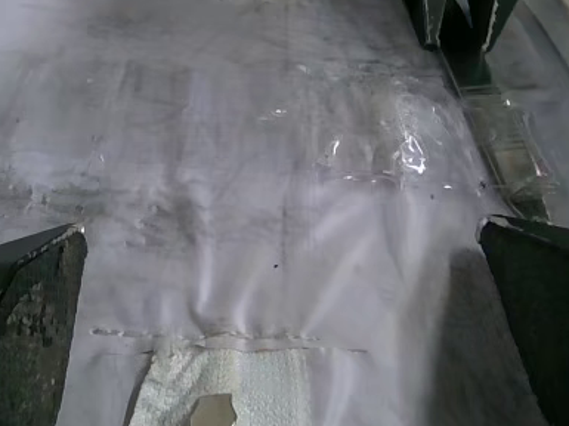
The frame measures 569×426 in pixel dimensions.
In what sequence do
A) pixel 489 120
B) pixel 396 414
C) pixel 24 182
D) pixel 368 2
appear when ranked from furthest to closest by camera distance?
pixel 368 2 → pixel 489 120 → pixel 24 182 → pixel 396 414

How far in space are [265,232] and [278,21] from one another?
0.250 feet

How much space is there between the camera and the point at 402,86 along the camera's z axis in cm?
14.5

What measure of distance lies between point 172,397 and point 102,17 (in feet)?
0.38

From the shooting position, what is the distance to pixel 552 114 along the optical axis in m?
0.14

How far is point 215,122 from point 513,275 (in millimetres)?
72

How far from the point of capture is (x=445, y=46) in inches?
5.93

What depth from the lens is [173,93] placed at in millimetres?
139

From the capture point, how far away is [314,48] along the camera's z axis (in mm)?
155

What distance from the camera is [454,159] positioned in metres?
0.13

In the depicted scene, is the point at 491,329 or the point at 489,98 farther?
the point at 489,98

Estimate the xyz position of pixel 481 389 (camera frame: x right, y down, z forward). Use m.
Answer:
(0.031, 0.028, 0.097)

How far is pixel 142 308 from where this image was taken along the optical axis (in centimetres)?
10.2

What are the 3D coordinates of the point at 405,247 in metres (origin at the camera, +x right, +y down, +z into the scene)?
(0.023, 0.006, 0.114)

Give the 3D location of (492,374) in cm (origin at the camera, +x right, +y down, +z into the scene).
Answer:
(3.3, 2.6, 9.8)

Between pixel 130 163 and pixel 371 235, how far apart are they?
0.05 meters

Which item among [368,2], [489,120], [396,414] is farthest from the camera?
[368,2]

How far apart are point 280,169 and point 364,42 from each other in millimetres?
55

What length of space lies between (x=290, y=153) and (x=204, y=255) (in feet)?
0.11

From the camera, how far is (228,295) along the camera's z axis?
105mm

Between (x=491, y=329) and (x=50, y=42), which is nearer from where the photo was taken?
(x=491, y=329)

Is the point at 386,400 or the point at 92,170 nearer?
the point at 386,400

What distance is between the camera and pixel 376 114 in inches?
5.41
